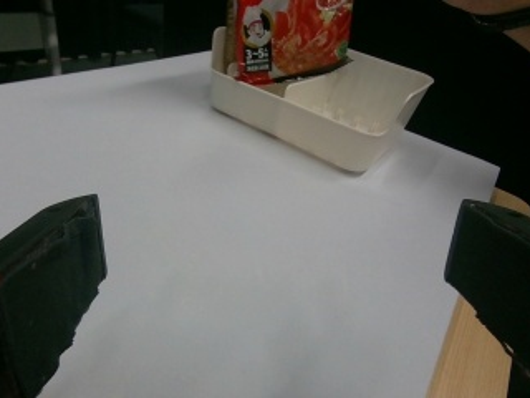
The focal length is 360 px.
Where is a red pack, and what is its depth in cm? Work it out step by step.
Location: (292, 37)
Edge pixels: (232, 42), (346, 42)
Apparent span = 346 − 232 = 114 px
Real span ≈ 13.8 cm
Distance = focal length × real span / apparent span = 360 × 13.8 / 114 = 43.6 cm
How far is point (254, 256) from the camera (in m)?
0.262
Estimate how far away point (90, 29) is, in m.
2.199
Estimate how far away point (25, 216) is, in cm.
25.4
